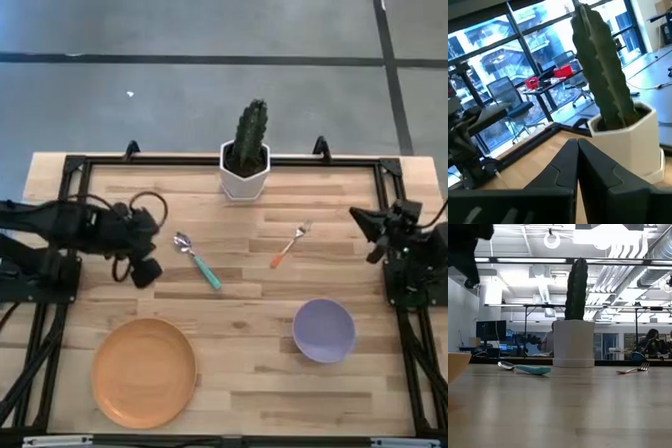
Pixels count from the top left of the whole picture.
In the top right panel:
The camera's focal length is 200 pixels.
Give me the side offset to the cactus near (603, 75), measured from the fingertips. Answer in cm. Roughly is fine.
7 right

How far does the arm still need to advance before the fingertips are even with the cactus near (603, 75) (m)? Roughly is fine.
0.26

